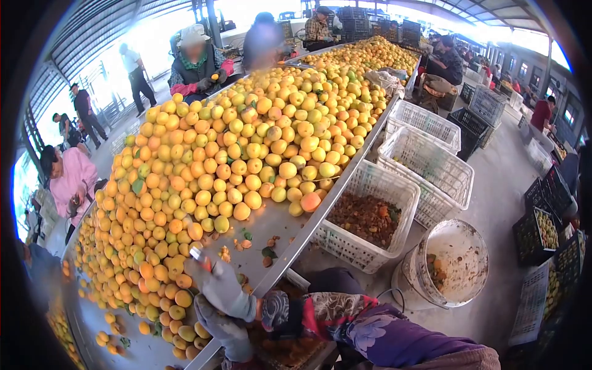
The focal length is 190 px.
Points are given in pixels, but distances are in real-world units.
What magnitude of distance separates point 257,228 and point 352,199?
607 mm

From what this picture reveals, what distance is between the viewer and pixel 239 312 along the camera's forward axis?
9.17 inches

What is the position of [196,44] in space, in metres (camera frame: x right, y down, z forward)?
(-0.828, -1.093, 0.970)

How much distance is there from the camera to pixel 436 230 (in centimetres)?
57.2

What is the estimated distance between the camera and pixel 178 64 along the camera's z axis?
97.9cm

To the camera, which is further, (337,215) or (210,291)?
(337,215)

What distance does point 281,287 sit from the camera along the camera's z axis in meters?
0.726

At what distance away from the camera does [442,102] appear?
1.655m

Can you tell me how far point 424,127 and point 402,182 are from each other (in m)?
0.844

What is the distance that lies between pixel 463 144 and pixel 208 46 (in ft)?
7.227

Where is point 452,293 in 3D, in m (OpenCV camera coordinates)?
(0.609, 0.439, 0.510)

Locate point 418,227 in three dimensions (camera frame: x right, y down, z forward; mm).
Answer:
(620, 225, 885)

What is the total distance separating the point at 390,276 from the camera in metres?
0.737

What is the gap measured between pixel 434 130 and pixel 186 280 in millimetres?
1675

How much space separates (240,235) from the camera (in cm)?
48.9

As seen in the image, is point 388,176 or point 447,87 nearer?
point 388,176

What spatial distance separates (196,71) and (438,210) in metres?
1.809

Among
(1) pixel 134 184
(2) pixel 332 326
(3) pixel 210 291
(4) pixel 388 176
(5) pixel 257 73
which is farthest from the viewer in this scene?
(5) pixel 257 73

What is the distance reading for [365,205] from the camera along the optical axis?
0.872 metres

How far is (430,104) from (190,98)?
233.2cm

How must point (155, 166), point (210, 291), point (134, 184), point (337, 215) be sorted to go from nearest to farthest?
point (210, 291), point (134, 184), point (155, 166), point (337, 215)

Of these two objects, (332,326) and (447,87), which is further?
(447,87)

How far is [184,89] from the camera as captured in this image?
41.07 inches
